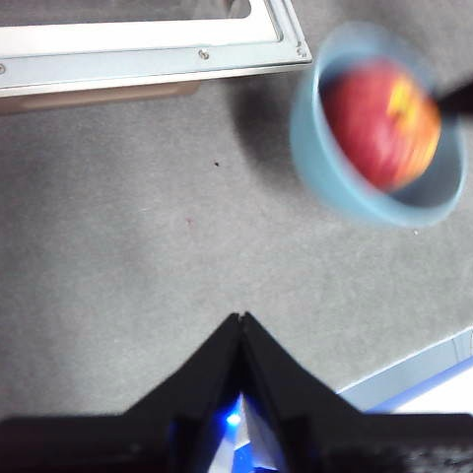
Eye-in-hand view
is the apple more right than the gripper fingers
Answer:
yes
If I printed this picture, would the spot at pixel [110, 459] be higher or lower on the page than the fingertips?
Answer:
lower
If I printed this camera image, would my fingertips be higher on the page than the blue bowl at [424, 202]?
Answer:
no
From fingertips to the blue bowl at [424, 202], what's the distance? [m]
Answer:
0.225 m
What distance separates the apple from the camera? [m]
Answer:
0.279 m
